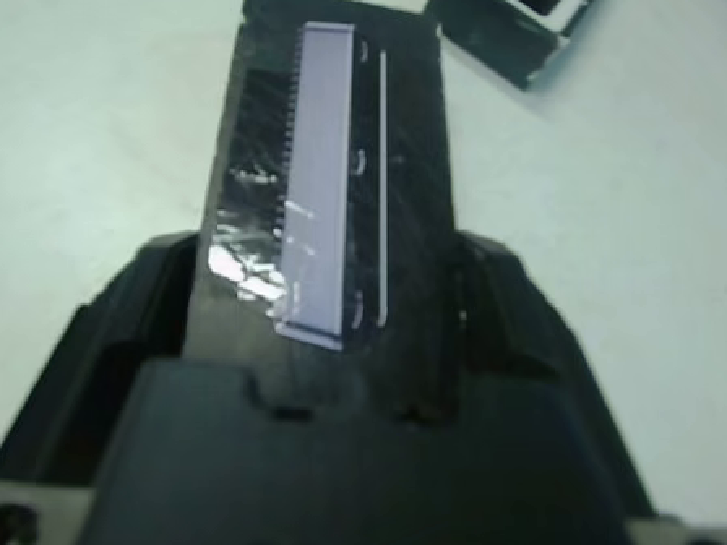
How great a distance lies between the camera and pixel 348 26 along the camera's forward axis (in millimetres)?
130

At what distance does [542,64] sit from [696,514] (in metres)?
0.146

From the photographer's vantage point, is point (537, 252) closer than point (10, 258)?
No

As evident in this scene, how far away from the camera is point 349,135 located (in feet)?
0.374

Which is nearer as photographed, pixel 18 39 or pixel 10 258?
pixel 10 258

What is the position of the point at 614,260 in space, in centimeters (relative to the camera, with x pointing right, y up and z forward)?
(8.1, 0.4, 16.4)

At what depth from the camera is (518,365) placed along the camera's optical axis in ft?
0.256

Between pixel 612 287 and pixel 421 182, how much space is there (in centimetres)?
8.3

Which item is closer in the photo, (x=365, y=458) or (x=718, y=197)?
(x=365, y=458)

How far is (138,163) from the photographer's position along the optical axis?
12.4cm

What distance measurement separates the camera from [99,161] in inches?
4.75

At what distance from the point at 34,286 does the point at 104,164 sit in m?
0.037

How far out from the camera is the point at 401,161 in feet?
0.374

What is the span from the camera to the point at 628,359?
148mm

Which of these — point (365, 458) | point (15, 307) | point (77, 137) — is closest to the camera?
point (365, 458)

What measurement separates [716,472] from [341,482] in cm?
14.2

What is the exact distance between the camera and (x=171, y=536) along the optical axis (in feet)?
0.130

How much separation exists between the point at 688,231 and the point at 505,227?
76 millimetres

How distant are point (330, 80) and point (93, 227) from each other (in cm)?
6.9

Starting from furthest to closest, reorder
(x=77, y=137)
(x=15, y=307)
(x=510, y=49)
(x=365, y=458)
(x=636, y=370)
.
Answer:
(x=510, y=49) → (x=636, y=370) → (x=77, y=137) → (x=15, y=307) → (x=365, y=458)

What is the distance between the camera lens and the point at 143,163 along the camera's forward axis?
0.409ft

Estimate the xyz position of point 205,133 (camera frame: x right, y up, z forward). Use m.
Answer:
(-0.045, 0.040, 0.135)

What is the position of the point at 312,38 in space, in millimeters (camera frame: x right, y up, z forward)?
(-14, 61, 126)
